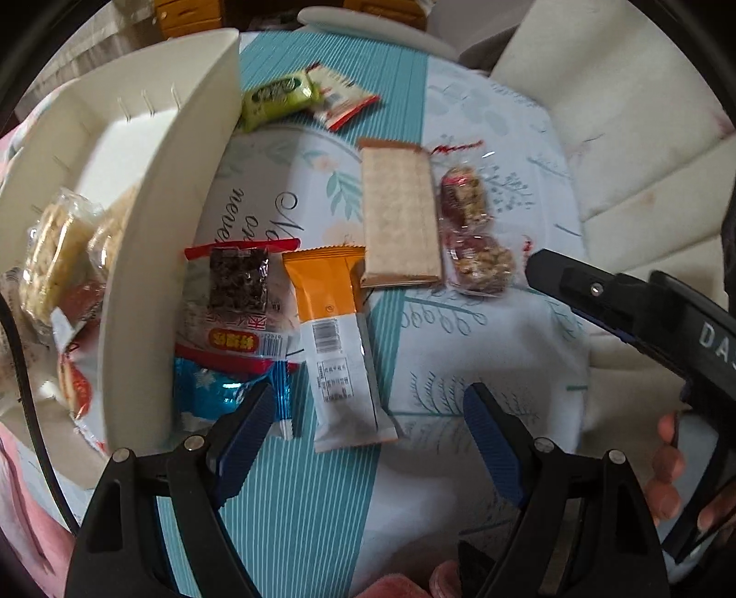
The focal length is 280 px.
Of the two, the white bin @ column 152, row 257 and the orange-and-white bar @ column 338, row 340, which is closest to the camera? the white bin
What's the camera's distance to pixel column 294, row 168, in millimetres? 200 mm from the camera.
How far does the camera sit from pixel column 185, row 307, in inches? About 6.3 in.
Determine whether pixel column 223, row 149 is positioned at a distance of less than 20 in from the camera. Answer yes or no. Yes.
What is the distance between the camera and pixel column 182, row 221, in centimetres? I'd estimate 14.6 cm.
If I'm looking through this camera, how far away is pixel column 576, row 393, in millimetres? Approximately 224 mm.
